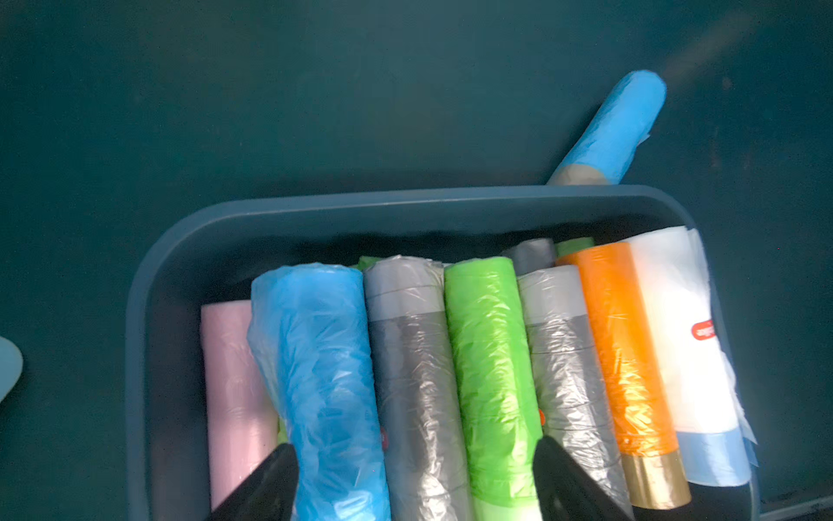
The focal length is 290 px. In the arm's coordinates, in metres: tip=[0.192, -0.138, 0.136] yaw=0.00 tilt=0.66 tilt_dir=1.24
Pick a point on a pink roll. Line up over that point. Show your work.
Pink roll: at (230, 384)
Where the gripper would land: (386, 405)
Error right in the image: about -0.081 m
Error up in the image: about 0.006 m
Image right, in the arm's axes = (cos(yaw), sin(yaw)) = (cos(0.00), sin(0.00)) = (1.000, 0.000)
Image up, in the arm's axes = (-sin(yaw), cos(yaw)) = (0.000, 1.000)
Move = error right * image right + error up * image up = -0.081 * (1.000, 0.000) + 0.006 * (0.000, 1.000) = (-0.081, 0.006) m
New position = tip + move = (0.192, -0.138) + (-0.081, 0.006) = (0.111, -0.132) m
Length of the move = sqrt((-0.081)^2 + 0.006^2) = 0.081 m
Lined up before moving (within 0.02 m)? 0.081 >= 0.02, so no
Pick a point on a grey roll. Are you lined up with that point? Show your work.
Grey roll: at (410, 360)
Where the gripper would land: (386, 405)
Error right in the image: about 0.011 m
Error up in the image: about 0.020 m
Image right, in the arm's axes = (cos(yaw), sin(yaw)) = (cos(0.00), sin(0.00)) = (1.000, 0.000)
Image up, in the arm's axes = (-sin(yaw), cos(yaw)) = (0.000, 1.000)
Move = error right * image right + error up * image up = 0.011 * (1.000, 0.000) + 0.020 * (0.000, 1.000) = (0.011, 0.020) m
New position = tip + move = (0.192, -0.138) + (0.011, 0.020) = (0.203, -0.118) m
Length of the move = sqrt(0.011^2 + 0.020^2) = 0.023 m
Lined up (within 0.02 m)? 0.023 >= 0.02, so no
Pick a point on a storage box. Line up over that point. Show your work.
Storage box: at (406, 198)
Where the gripper would land: (386, 405)
Error right in the image: about 0.011 m
Error up in the image: about 0.100 m
Image right, in the arm's axes = (cos(yaw), sin(yaw)) = (cos(0.00), sin(0.00)) = (1.000, 0.000)
Image up, in the arm's axes = (-sin(yaw), cos(yaw)) = (0.000, 1.000)
Move = error right * image right + error up * image up = 0.011 * (1.000, 0.000) + 0.100 * (0.000, 1.000) = (0.011, 0.100) m
New position = tip + move = (0.192, -0.138) + (0.011, 0.100) = (0.203, -0.038) m
Length of the move = sqrt(0.011^2 + 0.100^2) = 0.101 m
Lined up before moving (within 0.02 m)? 0.101 >= 0.02, so no
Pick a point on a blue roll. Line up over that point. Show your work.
Blue roll: at (319, 370)
Where the gripper would land: (386, 405)
Error right in the image: about -0.031 m
Error up in the image: about 0.018 m
Image right, in the arm's axes = (cos(yaw), sin(yaw)) = (cos(0.00), sin(0.00)) = (1.000, 0.000)
Image up, in the arm's axes = (-sin(yaw), cos(yaw)) = (0.000, 1.000)
Move = error right * image right + error up * image up = -0.031 * (1.000, 0.000) + 0.018 * (0.000, 1.000) = (-0.031, 0.018) m
New position = tip + move = (0.192, -0.138) + (-0.031, 0.018) = (0.161, -0.120) m
Length of the move = sqrt((-0.031)^2 + 0.018^2) = 0.036 m
Lined up before moving (within 0.02 m)? 0.036 >= 0.02, so no
